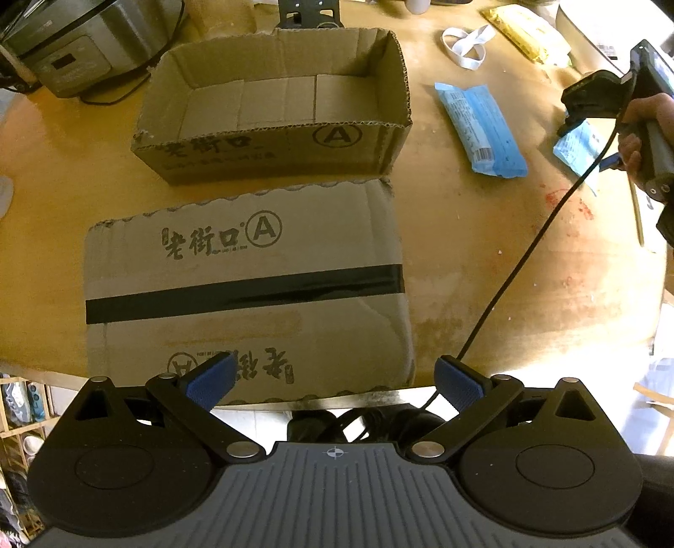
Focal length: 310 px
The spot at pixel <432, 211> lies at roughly 28.1 cm from the camera.
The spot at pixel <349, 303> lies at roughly 18.3 cm from the camera.
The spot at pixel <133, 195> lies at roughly 27.6 cm from the camera.
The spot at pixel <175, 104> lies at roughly 26.1 cm from the camera.
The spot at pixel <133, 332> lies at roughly 17.6 cm from the camera.
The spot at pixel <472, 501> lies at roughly 4.3 cm from the camera.
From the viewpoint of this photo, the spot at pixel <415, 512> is 4.3 cm away.
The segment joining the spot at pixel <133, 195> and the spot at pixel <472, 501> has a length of 36.0 cm.
